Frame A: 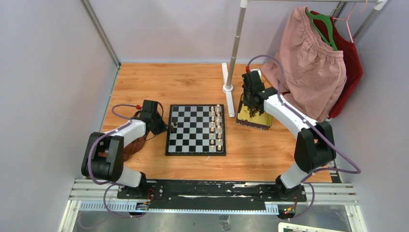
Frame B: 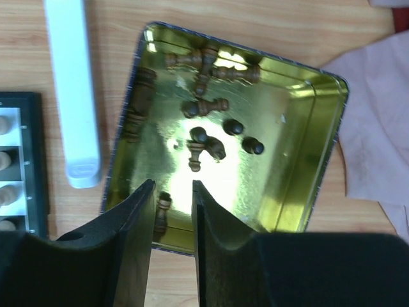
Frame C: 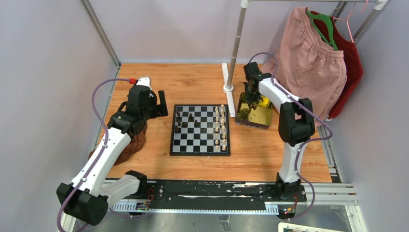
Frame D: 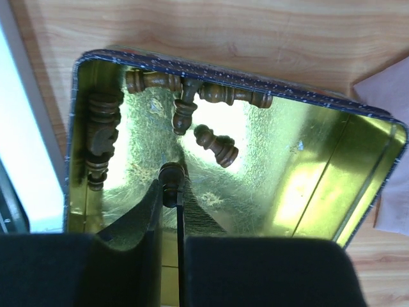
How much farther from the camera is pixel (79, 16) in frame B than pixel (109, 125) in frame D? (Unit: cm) 5.3 cm
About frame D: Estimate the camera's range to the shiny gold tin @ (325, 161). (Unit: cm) 20.6 cm
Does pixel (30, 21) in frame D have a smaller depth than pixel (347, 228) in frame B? yes
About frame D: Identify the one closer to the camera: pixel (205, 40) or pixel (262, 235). pixel (205, 40)
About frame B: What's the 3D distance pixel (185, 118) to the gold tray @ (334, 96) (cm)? 13.0 cm
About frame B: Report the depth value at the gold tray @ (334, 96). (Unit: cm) 23.9 cm
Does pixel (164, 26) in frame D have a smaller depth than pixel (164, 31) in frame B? yes
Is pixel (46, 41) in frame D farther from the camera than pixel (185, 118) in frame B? no
